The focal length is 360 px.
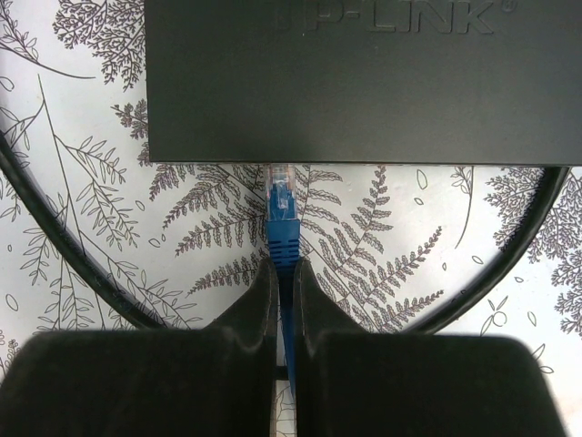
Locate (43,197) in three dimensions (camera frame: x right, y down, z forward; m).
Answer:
(-0.104, -0.011, 0.148)

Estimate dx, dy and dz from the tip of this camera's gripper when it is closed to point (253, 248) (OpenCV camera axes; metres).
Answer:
(-0.015, -0.008, 0.004)

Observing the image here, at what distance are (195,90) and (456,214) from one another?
116 mm

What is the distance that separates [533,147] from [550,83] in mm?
22

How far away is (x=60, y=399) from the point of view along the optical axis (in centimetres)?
3.1

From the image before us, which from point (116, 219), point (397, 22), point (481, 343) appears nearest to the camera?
point (481, 343)

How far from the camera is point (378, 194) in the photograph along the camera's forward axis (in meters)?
0.151

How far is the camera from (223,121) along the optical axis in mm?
122

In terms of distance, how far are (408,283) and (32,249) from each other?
16.3 cm

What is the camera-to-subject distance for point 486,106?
12.4cm

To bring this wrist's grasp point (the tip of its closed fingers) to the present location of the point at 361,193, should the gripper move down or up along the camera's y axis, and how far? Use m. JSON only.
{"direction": "up", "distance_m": 0.031}

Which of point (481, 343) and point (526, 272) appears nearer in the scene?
point (481, 343)

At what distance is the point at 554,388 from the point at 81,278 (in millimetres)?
219

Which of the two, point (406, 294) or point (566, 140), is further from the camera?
point (406, 294)

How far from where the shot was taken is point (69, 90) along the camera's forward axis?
0.144m

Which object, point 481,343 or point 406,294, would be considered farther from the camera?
point 406,294

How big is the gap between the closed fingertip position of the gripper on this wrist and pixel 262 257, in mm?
13

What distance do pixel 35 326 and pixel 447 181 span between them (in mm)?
189

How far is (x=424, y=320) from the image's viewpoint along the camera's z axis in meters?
0.158

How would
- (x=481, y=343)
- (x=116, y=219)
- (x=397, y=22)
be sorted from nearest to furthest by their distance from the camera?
(x=481, y=343), (x=397, y=22), (x=116, y=219)

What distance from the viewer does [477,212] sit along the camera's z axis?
6.02 inches

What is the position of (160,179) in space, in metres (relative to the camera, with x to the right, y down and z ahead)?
(-0.055, -0.018, 0.149)

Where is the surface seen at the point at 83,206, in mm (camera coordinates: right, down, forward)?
(-88, -7, 149)

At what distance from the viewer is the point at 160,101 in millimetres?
121

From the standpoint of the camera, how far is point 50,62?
0.142 metres

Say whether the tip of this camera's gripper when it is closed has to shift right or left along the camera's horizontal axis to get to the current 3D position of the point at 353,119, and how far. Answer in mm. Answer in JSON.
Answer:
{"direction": "right", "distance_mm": 23}

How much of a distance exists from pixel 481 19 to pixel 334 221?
0.089 meters
